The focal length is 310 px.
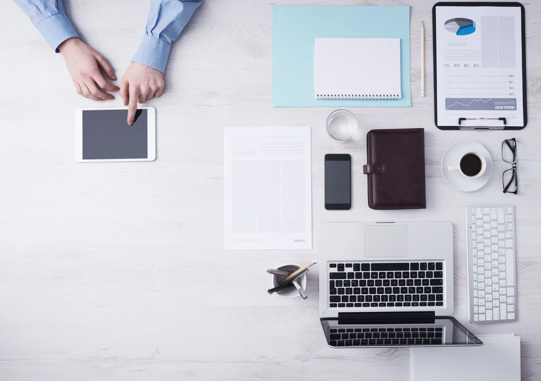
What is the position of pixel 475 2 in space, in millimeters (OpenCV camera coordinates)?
(612, -560, 938)

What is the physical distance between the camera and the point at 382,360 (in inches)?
36.3

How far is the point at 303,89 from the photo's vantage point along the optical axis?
93 centimetres

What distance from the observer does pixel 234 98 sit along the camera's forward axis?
0.94 meters

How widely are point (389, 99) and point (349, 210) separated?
1.15ft

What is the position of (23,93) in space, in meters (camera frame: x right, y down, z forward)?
(-0.74, -0.29, 0.94)

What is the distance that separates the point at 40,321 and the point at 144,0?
3.29 feet

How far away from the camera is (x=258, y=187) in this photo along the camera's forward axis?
93cm

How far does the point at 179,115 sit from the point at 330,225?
555 mm

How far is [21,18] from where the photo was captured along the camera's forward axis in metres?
0.94

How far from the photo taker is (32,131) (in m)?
0.94

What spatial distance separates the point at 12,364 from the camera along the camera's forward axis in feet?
3.07

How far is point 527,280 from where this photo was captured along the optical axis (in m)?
0.93

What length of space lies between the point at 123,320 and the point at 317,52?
98 cm

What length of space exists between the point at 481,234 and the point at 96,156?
1162mm

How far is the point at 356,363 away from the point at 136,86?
102 cm

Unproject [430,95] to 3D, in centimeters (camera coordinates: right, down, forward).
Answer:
(48, -28, 94)

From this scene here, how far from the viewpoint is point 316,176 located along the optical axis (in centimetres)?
93
